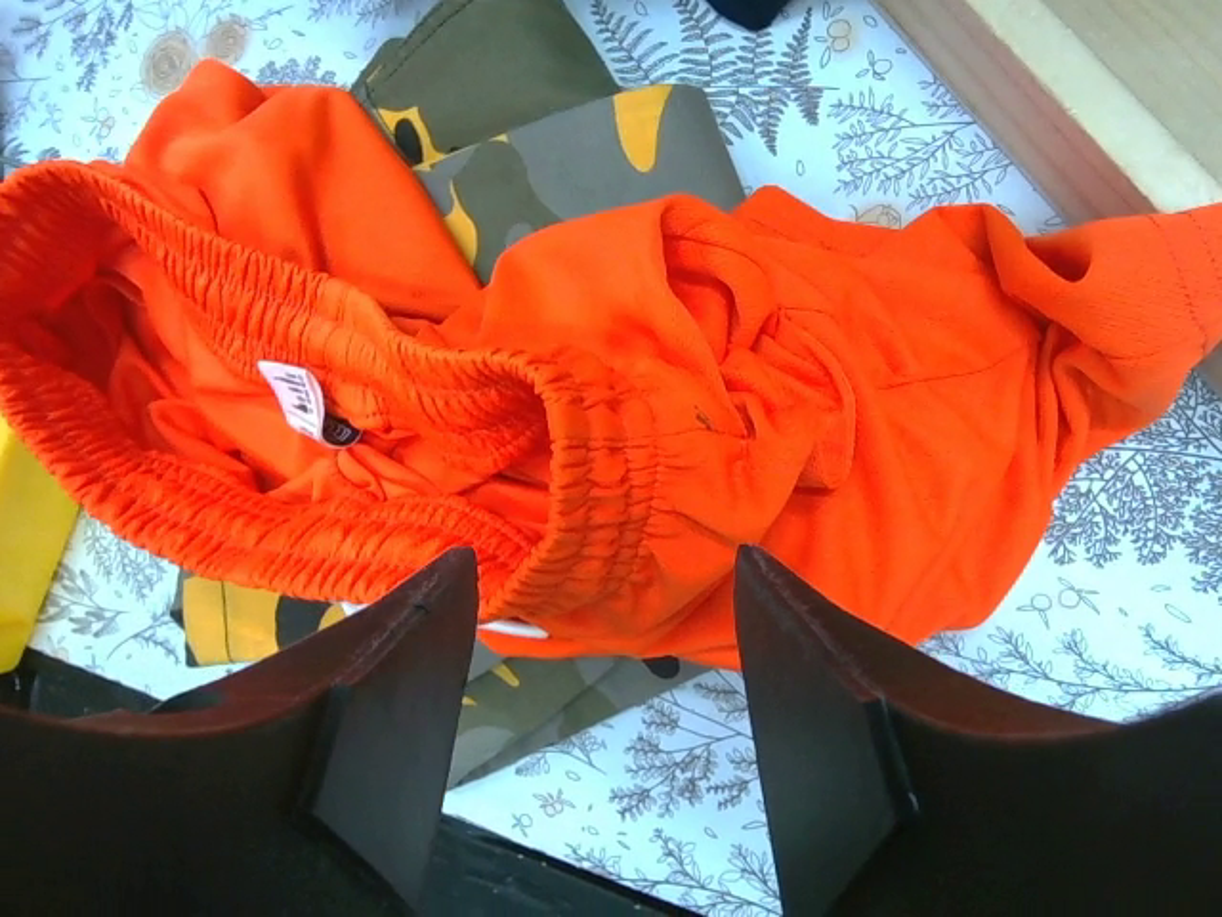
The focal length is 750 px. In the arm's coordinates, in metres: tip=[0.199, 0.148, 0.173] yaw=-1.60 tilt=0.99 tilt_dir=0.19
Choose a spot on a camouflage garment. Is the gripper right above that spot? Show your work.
Camouflage garment: at (535, 153)
Where the gripper would land: (682, 553)
Offset right in the picture ~ -0.072 m
Offset up in the picture ~ 0.155 m
Picture right, in the arm's axes = (cos(yaw), sin(yaw)) = (cos(-1.60), sin(-1.60)) = (-0.029, -1.000)
Picture up, in the arm's axes = (-sin(yaw), cos(yaw)) = (1.000, -0.029)
Move = offset right * picture right + offset up * picture up = -0.072 * (-0.029, -1.000) + 0.155 * (1.000, -0.029) = (0.157, 0.068) m
Goal = tip + move = (0.199, 0.148) + (0.157, 0.068) = (0.356, 0.216) m
Distance to move = sqrt(0.157**2 + 0.068**2) = 0.171 m
Lined up (within 0.02 m)? 0.171 >= 0.02, so no
